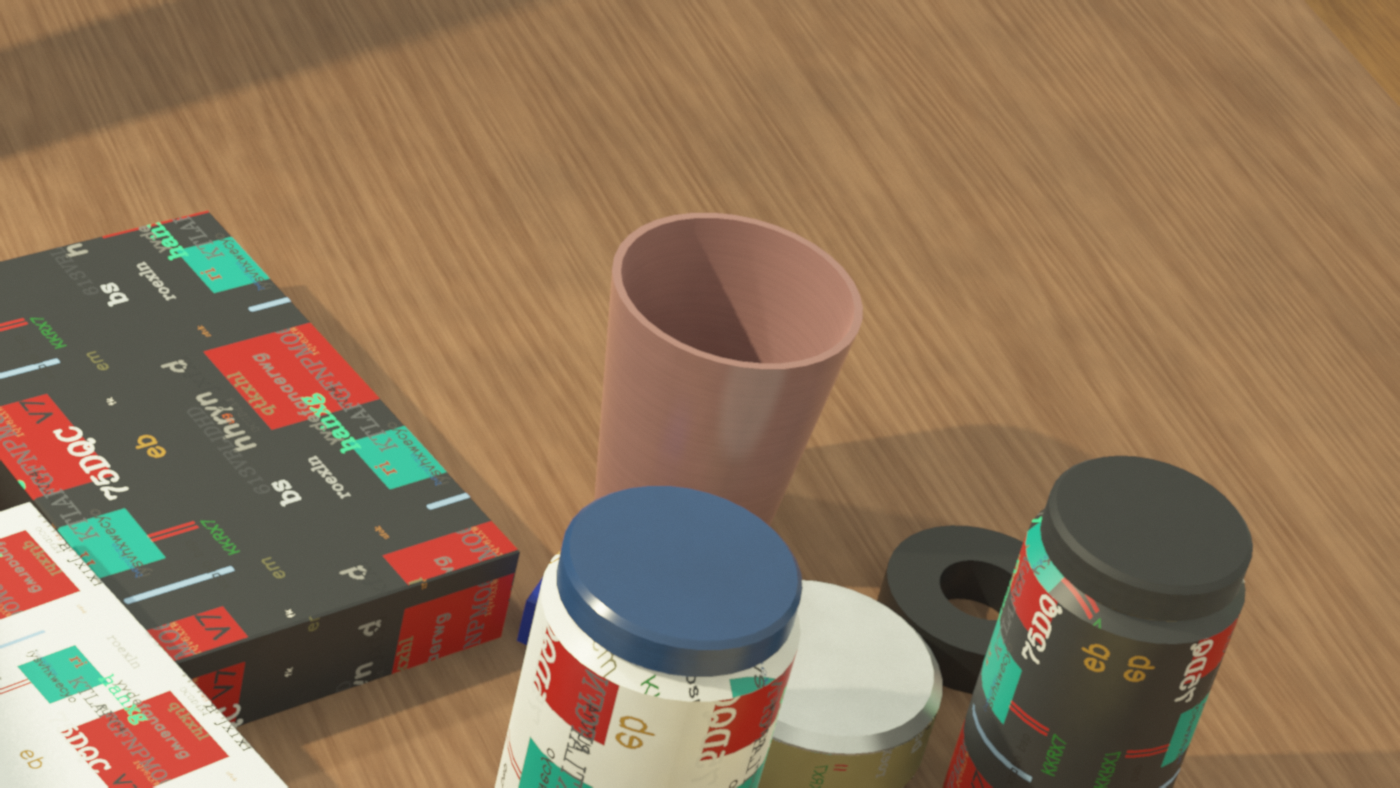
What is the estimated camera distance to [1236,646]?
134.6 centimetres

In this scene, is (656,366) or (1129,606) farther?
(656,366)

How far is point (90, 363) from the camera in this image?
1277 millimetres

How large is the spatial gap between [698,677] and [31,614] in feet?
0.695

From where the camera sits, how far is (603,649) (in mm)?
1103

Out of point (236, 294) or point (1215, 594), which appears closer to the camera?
point (1215, 594)

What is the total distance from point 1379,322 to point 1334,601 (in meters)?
0.193

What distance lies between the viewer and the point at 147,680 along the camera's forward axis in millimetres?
1129

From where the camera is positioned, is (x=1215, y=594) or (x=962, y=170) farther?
(x=962, y=170)

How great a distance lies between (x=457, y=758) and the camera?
47.97 inches

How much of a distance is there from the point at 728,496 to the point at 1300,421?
295 mm

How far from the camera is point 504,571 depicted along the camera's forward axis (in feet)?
4.088

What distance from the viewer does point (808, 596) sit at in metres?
1.265

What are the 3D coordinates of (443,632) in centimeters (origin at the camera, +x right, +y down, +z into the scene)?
(-8.7, 8.1, 124.6)

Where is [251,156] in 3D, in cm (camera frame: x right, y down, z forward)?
(-17.9, -9.5, 146.4)

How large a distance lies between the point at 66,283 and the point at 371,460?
0.445 feet

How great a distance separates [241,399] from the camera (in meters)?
1.278

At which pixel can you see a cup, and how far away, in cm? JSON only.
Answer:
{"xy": [706, 397], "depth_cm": 124.7}
